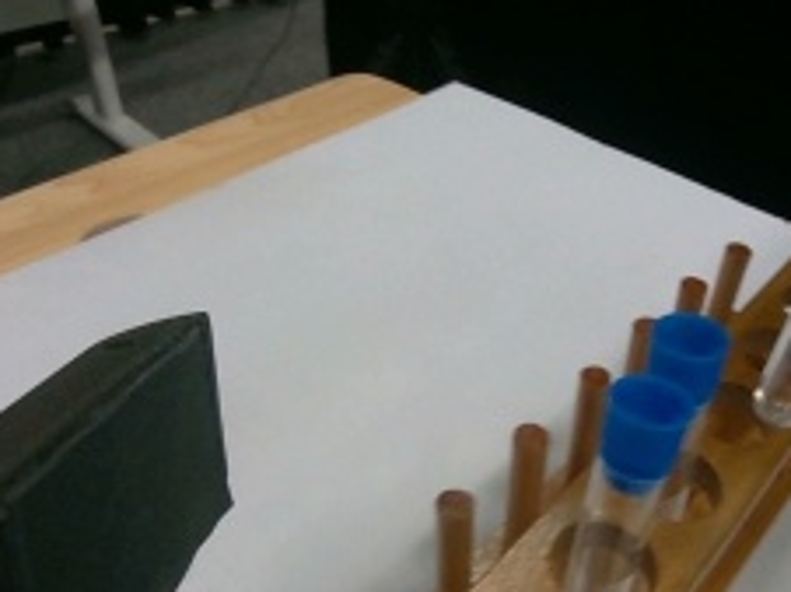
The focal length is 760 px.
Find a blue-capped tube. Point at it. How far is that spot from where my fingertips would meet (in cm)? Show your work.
Where the fingertips would meet: pixel (568, 370), depth ≈ 11.4 cm
Blue-capped tube: pixel (649, 408), depth ≈ 14.7 cm
Forward = object depth - fingertip depth = 14.7 - 11.4 = 3.3 cm
Right of the fingertips ≈ 1.8 cm
Down from the fingertips ≈ 0.9 cm
Straight-line distance = √(forward² + right² + down²) = √(3.3² + 1.8² + 0.9²) = 3.9 cm
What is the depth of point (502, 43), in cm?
129.2
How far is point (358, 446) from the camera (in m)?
0.288
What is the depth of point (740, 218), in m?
0.435
